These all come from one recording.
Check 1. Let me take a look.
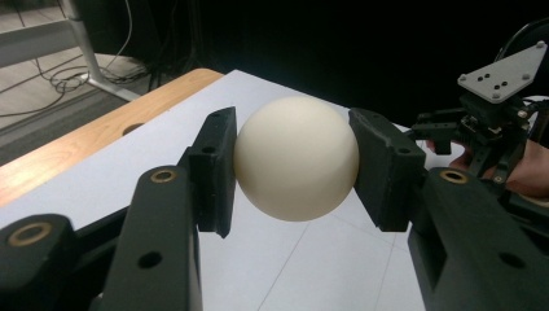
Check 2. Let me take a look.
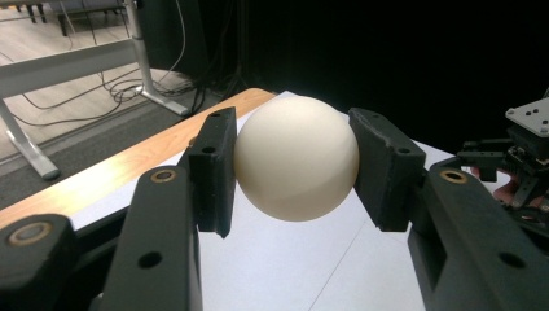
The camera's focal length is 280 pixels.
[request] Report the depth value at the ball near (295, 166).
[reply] 8.8 cm
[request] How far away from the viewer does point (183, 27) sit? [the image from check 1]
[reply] 157.0 cm
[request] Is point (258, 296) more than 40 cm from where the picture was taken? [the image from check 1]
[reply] no
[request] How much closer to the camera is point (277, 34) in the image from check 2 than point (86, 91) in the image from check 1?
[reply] 27.7 cm
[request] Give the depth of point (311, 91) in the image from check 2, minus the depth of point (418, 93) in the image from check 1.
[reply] 45.8 cm
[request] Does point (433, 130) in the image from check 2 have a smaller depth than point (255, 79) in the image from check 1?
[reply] no
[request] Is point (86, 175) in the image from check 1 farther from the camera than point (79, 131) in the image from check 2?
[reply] no
